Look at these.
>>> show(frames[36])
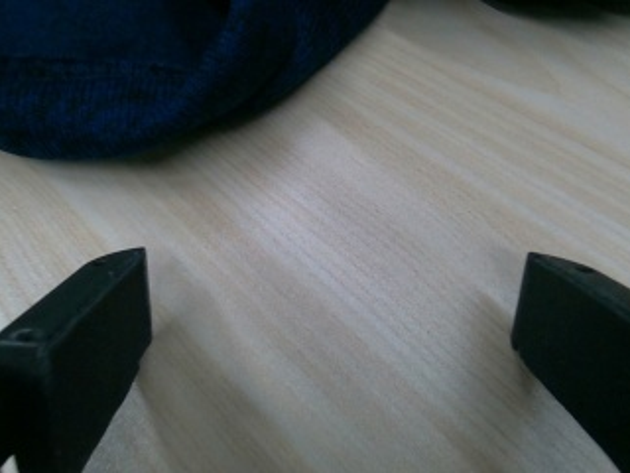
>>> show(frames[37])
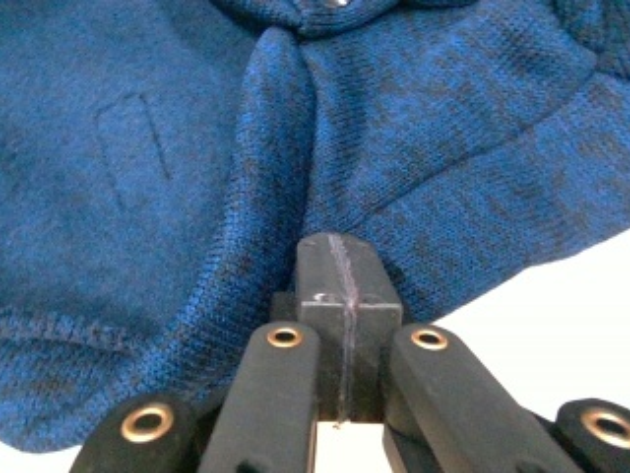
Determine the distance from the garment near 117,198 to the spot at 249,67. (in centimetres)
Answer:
5.1
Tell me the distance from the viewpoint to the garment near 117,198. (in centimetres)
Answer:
10.9
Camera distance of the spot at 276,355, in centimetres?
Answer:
6.6
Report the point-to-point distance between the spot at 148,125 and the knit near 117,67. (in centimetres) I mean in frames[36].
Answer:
2.6
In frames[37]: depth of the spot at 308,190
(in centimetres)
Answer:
11.3
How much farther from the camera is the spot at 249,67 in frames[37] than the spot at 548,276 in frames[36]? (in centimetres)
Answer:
3.9
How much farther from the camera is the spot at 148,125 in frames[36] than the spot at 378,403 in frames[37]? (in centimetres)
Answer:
3.7
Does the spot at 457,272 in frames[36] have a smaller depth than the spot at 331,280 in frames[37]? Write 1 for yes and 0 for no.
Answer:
0
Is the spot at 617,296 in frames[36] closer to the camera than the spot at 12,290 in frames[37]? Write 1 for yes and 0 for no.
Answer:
1
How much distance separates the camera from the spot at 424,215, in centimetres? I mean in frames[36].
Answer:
11.9
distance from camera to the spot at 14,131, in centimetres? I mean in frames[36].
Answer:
11.9
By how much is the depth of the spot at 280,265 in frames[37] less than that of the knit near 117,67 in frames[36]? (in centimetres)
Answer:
2.3
